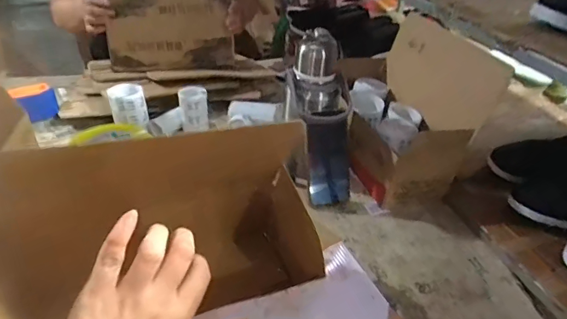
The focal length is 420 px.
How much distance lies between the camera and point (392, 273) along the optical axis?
0.641 m

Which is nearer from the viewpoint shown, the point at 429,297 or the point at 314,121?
the point at 429,297

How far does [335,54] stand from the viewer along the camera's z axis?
92.2 cm

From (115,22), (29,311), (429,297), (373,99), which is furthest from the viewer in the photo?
(115,22)

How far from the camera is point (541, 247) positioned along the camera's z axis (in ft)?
2.128

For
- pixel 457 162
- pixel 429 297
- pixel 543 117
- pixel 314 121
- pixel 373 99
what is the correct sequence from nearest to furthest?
pixel 429 297 → pixel 314 121 → pixel 457 162 → pixel 373 99 → pixel 543 117

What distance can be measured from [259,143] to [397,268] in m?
0.322

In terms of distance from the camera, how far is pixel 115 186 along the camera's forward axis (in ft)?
1.508

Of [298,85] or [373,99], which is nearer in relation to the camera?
[298,85]

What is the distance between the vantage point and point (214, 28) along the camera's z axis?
1091 millimetres

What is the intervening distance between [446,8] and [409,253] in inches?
16.17

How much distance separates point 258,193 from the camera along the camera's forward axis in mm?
515

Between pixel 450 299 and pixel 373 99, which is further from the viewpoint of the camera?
pixel 373 99

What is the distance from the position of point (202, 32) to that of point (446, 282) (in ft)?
2.693

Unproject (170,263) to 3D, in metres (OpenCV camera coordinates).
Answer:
(-0.079, 0.073, 0.298)

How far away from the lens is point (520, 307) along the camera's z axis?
0.619 meters

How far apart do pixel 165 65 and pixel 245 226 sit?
2.320 feet

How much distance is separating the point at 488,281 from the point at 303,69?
1.462 feet

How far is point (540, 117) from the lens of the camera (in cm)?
114.2

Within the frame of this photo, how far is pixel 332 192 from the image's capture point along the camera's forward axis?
2.377 ft

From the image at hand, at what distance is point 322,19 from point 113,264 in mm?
1579

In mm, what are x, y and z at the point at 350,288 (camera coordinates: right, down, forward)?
(81, 155, 505)

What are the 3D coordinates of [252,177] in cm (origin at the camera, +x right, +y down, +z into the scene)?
(-3.7, 2.1, 50.6)
